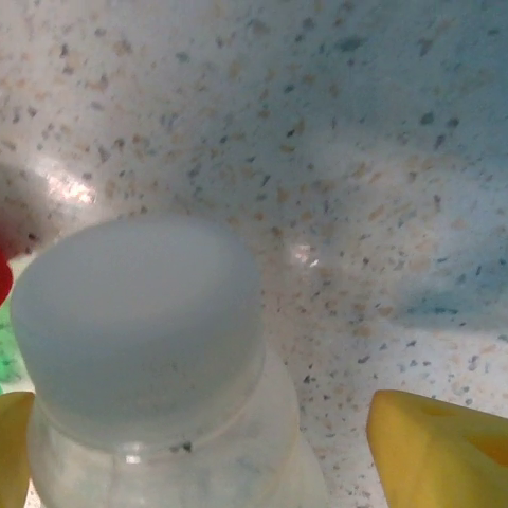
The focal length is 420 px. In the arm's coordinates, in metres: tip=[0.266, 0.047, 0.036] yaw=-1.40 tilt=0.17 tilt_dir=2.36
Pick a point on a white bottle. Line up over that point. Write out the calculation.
White bottle: pixel (166, 406)
Where the gripper would land: (203, 412)
Offset right in the image ~ -0.007 m
Offset up in the image ~ 0.008 m
Image right, in the arm's axes = (cos(yaw), sin(yaw)) = (cos(-1.40), sin(-1.40)) = (0.170, -0.985)
Image up, in the arm's axes = (-sin(yaw), cos(yaw)) = (0.985, 0.170)
Move = offset right * image right + offset up * image up = -0.007 * (0.170, -0.985) + 0.008 * (0.985, 0.170) = (0.007, 0.008) m
Goal = tip + move = (0.266, 0.047) + (0.007, 0.008) = (0.273, 0.055) m
Distance to move = sqrt(0.007**2 + 0.008**2) = 0.011 m
Already lined up (within 0.02 m)? 0.011 < 0.02, so yes
